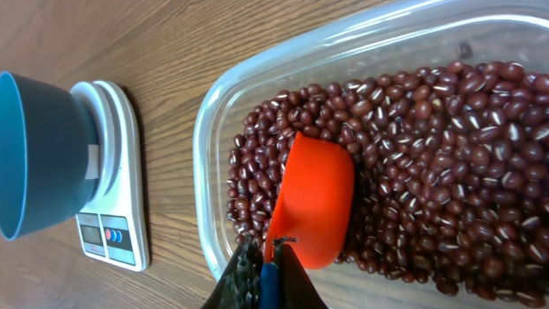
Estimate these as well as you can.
Input: What is the depth value of pixel column 465, row 192 in inches? Digits only.
Output: 4.4
Input: How far into the scene is pixel column 131, row 43, counting from the camera in inches? Digits only.
Output: 13.1
Input: Pixel column 332, row 271 vs pixel column 422, row 21: how much deeper into the scene is the first in inches? Digits only.
Output: 3.7
Input: Tell me which of pixel column 507, row 267 and pixel column 357, row 287 is more distant from the lens.
Output: pixel column 357, row 287
Input: Depth to pixel column 360, row 68, please. (in inches) Digits only.
Output: 4.7
Input: Please give distance of pixel column 422, row 21 from pixel column 357, row 287. (in inches) Digits only.
Output: 5.8
Input: Distance, pixel column 131, row 43 to pixel column 507, row 267 in inches? Digits only.
Output: 15.1
